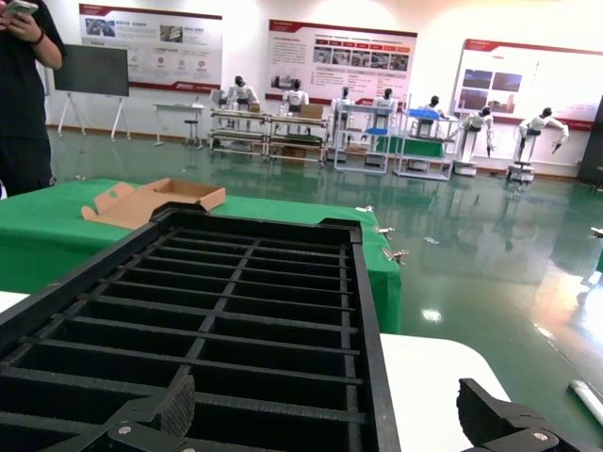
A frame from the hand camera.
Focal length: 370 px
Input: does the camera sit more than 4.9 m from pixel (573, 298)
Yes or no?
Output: No.
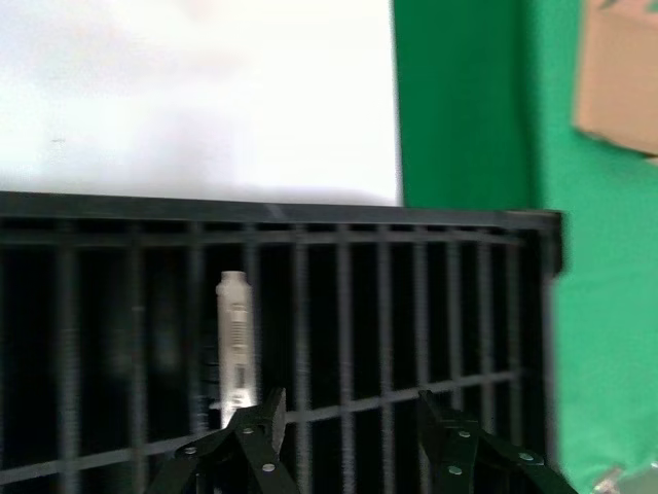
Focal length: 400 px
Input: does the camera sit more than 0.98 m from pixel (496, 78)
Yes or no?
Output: No.
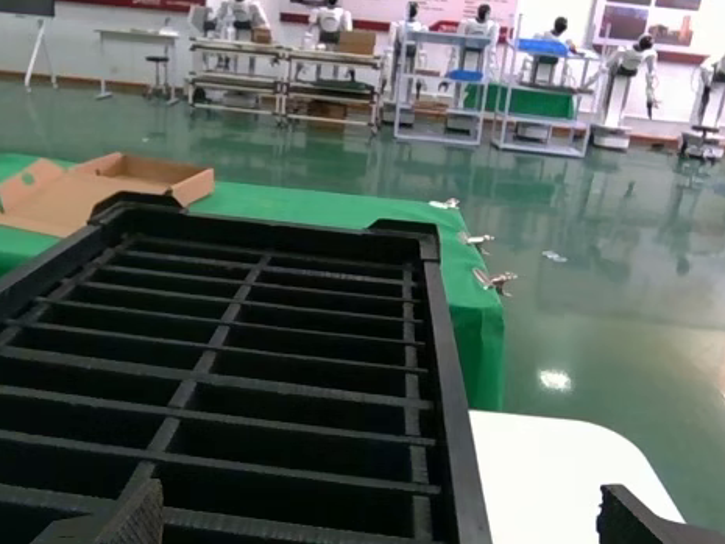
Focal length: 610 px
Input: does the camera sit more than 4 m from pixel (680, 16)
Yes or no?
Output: Yes.
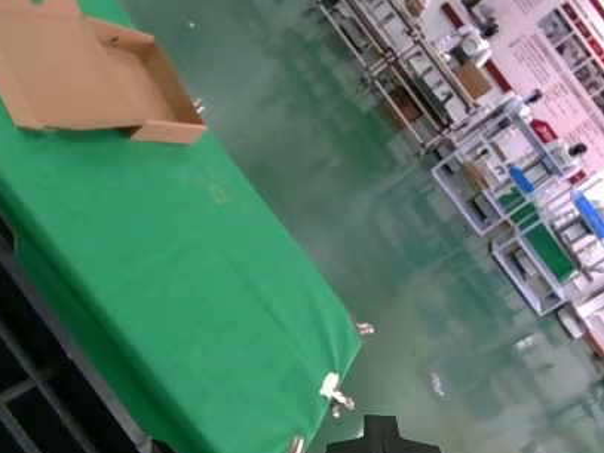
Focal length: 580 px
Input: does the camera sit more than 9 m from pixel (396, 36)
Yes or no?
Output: No.
